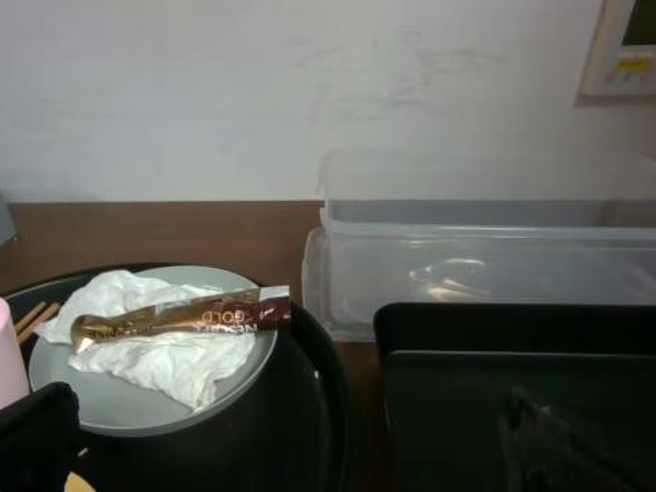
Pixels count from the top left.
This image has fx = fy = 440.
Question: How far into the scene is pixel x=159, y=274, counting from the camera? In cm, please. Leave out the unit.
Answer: 41

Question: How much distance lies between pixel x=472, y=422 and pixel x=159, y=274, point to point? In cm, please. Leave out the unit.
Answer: 29

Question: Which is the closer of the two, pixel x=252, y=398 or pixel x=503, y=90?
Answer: pixel x=252, y=398

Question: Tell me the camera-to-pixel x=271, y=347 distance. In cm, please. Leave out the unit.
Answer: 32

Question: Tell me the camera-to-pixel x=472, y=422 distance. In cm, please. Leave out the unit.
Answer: 30

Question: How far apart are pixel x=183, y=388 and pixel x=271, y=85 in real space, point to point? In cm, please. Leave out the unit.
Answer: 40

